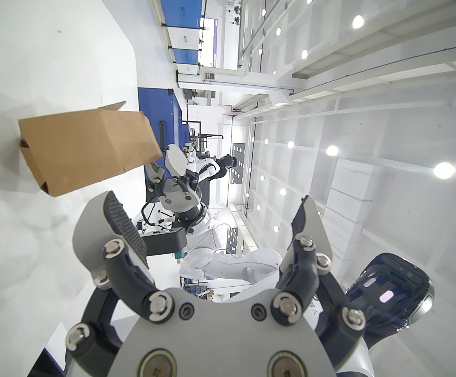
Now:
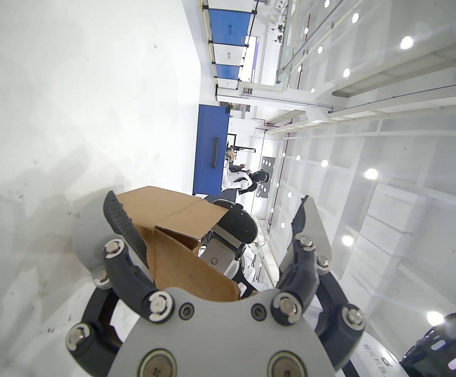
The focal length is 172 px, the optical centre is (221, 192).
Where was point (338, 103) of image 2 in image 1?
[298, 85]
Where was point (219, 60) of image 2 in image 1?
[175, 45]
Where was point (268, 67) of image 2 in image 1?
[229, 51]
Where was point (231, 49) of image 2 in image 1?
[187, 32]
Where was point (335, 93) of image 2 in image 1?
[294, 75]
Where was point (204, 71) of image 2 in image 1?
[161, 57]
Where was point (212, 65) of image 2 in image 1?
[169, 50]
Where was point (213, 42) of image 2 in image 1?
[166, 25]
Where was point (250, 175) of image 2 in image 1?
[217, 160]
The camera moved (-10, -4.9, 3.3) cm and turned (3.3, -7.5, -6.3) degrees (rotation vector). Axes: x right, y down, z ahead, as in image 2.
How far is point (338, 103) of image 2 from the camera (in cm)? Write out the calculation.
Match in image 1: (298, 85)
Lens distortion: too large to triangulate
Depth ≈ 460.1 cm
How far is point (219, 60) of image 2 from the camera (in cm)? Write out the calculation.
Match in image 1: (175, 45)
Lens distortion: too large to triangulate
Depth ≈ 467.3 cm
